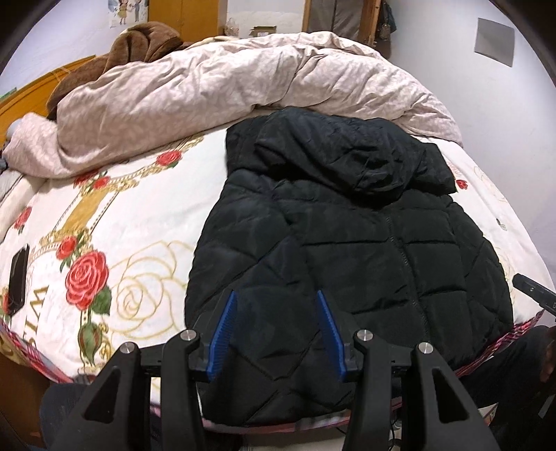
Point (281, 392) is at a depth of 0.13 metres.
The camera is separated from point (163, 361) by 0.06 metres.
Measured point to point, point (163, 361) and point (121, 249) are 0.26 metres apart.
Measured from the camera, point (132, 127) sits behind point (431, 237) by 0.09 metres.
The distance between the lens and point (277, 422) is 0.12 metres.
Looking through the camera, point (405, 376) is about 0.06 metres away.
